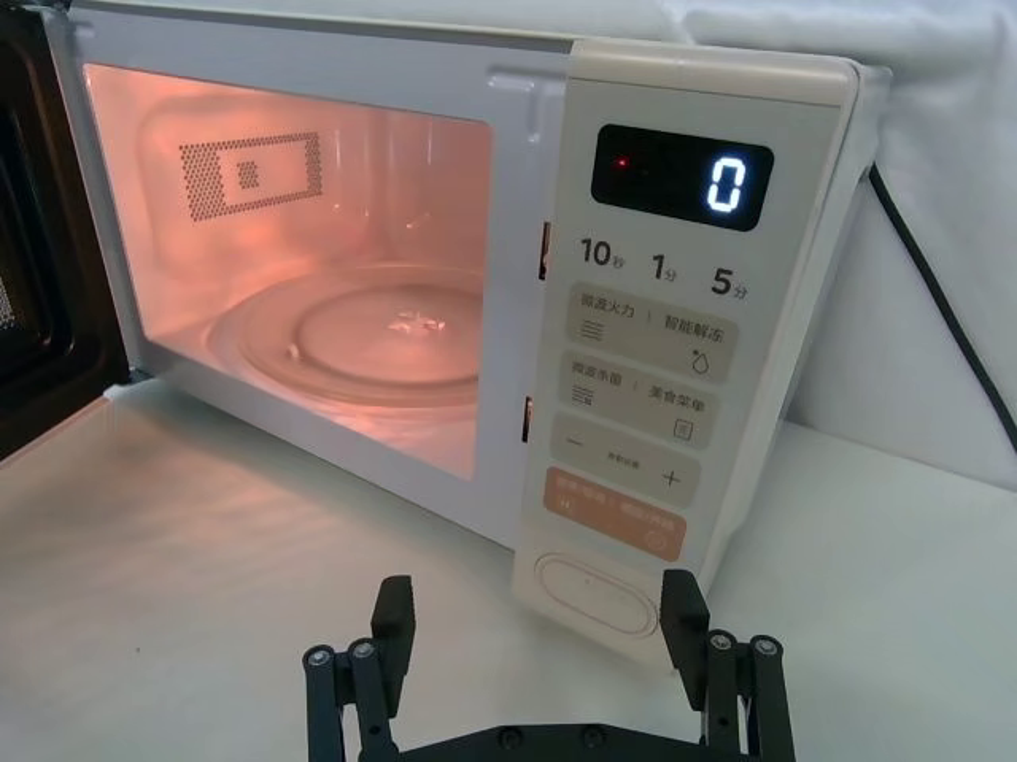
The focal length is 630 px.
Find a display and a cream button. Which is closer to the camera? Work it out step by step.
Display: pixel (684, 180), depth ≈ 18.6 cm
Cream button: pixel (598, 591), depth ≈ 27.0 cm
Comparison: 18.6 < 27.0
Closer to the camera: display
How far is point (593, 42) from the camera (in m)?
0.188
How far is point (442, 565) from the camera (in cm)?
34.2
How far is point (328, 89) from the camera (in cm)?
23.8
